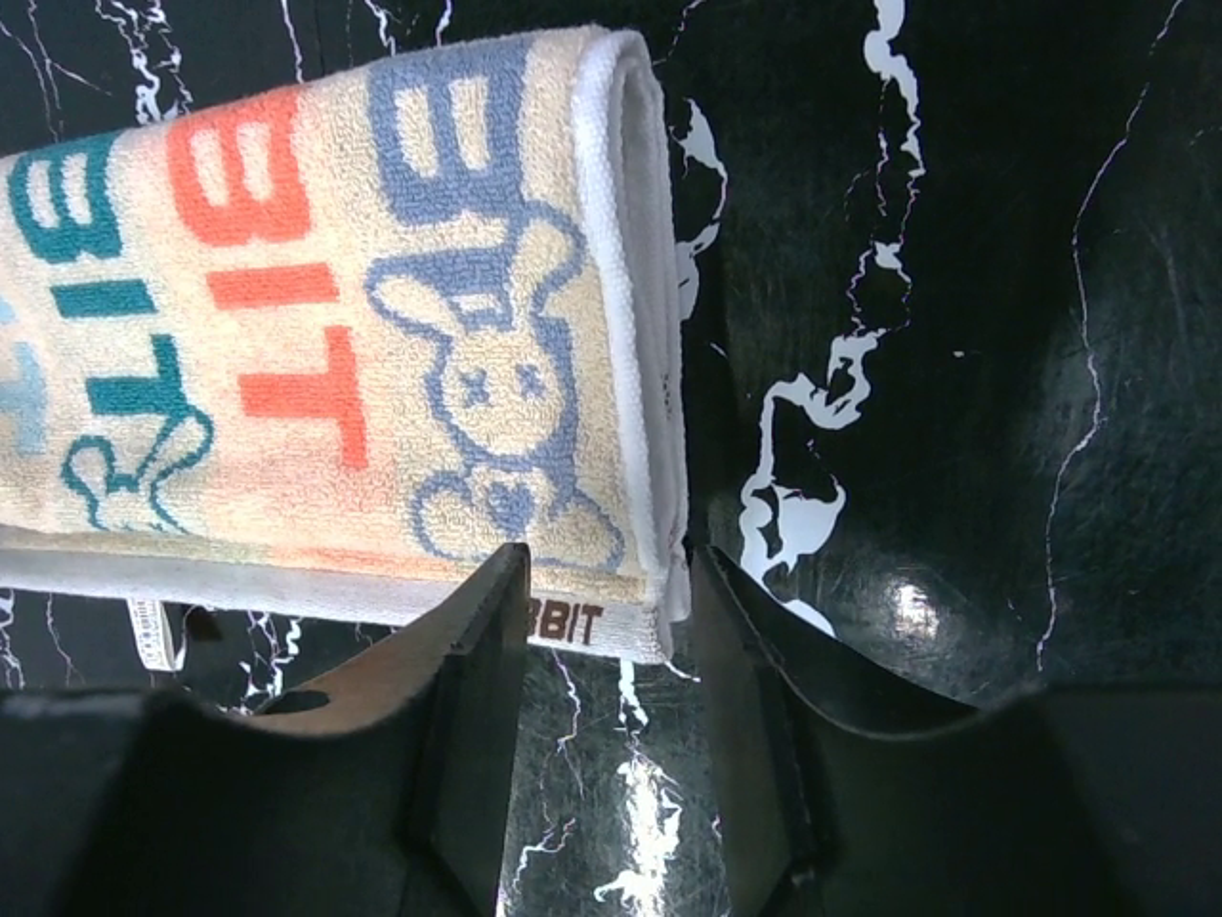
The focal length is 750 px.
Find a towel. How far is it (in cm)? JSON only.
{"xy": [340, 329], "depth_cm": 16.9}
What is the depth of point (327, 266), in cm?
16.4
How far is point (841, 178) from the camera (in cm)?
14.7
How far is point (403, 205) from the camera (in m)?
0.151
